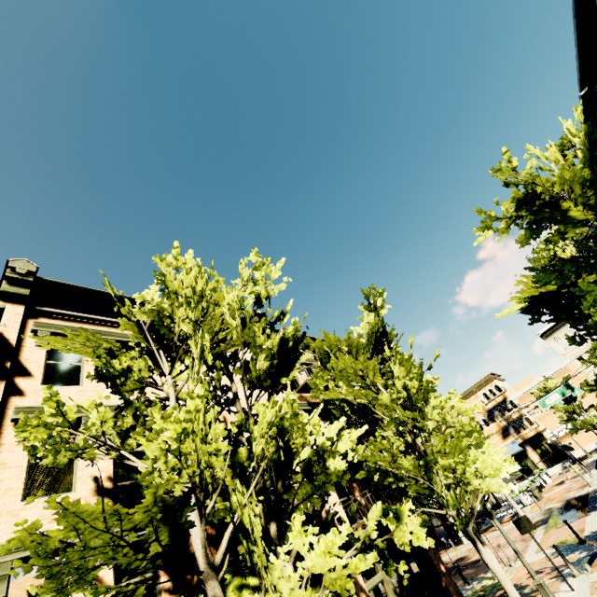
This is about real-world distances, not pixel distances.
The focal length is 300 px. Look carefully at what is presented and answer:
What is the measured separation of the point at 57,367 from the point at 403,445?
1192cm

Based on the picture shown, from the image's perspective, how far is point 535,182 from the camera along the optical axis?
882cm

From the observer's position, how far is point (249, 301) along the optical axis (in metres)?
8.33

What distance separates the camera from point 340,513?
1166 cm

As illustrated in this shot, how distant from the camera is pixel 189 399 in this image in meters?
4.12

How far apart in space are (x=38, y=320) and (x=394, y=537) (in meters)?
11.7

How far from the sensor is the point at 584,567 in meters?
10.2

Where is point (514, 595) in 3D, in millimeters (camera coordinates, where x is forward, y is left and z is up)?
(8250, -5968, -8211)

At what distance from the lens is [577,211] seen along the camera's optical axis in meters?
8.59

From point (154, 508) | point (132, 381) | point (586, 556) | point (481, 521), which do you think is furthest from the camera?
point (481, 521)

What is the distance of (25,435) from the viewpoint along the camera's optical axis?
4.67m

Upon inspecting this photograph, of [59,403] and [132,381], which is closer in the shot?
[59,403]

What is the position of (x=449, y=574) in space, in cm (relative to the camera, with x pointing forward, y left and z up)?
(1243, -627, -1148)

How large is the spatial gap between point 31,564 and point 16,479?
16.6 feet

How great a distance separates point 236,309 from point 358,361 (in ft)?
25.6

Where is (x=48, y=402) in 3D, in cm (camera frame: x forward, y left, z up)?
(438, 366, -153)

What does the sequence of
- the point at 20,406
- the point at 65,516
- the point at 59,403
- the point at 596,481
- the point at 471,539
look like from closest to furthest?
the point at 65,516 < the point at 59,403 < the point at 20,406 < the point at 471,539 < the point at 596,481

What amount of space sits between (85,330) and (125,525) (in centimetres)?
415

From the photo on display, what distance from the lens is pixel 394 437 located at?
437 inches

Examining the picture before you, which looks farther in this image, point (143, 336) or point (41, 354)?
point (41, 354)

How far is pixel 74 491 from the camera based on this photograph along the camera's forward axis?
7305 mm

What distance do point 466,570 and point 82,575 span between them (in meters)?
23.8

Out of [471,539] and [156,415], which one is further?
[471,539]
